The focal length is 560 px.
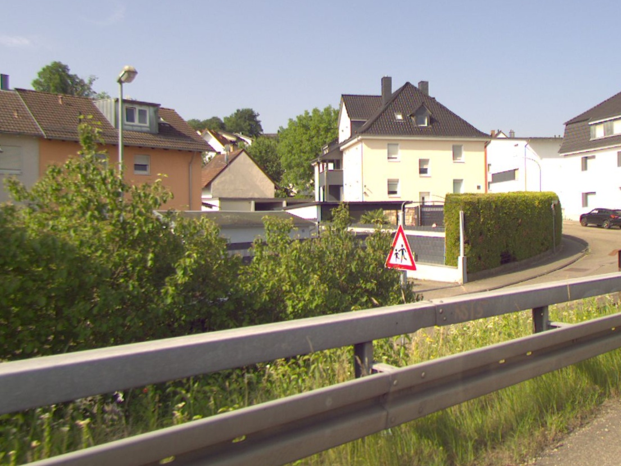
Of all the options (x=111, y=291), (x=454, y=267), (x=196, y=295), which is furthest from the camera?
(x=454, y=267)

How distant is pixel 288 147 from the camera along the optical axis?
74549 millimetres

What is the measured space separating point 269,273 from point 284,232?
47 cm

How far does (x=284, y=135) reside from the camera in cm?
7816

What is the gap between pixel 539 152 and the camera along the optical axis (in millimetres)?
63033

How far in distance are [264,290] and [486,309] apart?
12.9 meters

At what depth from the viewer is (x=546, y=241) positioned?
92.4ft

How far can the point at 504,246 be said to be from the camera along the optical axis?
80.0ft

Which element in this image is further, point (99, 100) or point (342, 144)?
point (342, 144)

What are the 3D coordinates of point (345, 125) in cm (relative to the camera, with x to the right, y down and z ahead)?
(336, -965, 5155)

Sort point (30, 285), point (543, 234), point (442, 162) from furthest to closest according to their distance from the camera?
point (442, 162) > point (543, 234) > point (30, 285)

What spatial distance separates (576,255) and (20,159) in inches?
1087

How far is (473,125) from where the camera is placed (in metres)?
44.6

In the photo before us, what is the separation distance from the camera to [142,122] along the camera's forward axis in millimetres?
30757

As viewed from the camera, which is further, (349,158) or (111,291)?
(349,158)

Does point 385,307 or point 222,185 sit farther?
point 222,185

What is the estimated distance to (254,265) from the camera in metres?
6.17

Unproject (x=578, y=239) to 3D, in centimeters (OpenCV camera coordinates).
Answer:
(1583, 39, 3213)

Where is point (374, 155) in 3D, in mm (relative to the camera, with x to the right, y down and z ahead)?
(5040, -5819, 43015)

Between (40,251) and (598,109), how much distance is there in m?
55.4

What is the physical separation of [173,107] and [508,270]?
22.7 m

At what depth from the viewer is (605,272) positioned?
5.28 meters

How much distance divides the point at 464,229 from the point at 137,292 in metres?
19.4
